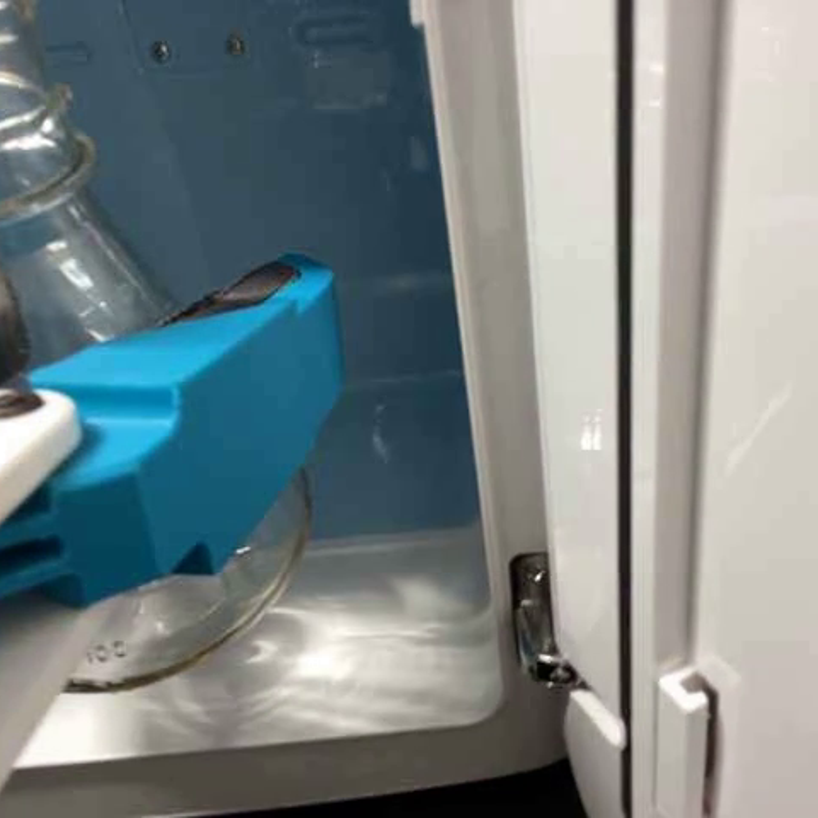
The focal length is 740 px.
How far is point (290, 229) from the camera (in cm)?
33.7
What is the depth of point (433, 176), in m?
0.329
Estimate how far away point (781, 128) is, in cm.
8.2
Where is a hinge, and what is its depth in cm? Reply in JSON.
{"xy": [542, 663], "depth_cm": 16.7}
